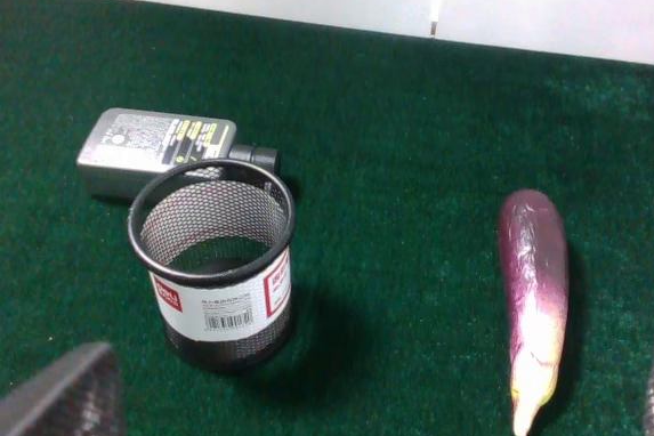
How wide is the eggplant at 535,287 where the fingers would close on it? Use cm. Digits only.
3.6
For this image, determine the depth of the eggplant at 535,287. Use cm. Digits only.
43.0
